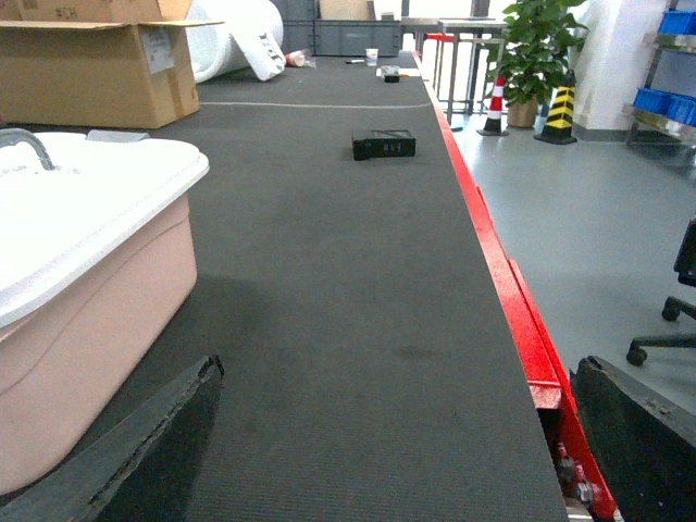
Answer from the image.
Horizontal alignment with the box at (76,327) requires moving which way, left or right?
left
How far must the end effector move forward until its tips are level with the box at (76,327)?
15.8 centimetres
